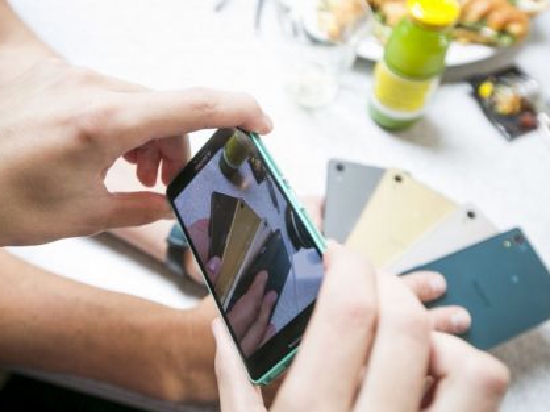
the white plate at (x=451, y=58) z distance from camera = 60.5 centimeters
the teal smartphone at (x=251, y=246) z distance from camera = 42.9 centimeters
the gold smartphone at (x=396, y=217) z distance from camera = 52.4 centimeters
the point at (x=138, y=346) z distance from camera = 49.7 centimeters
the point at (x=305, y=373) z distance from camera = 33.7 centimeters
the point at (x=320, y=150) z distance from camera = 57.8 centimeters
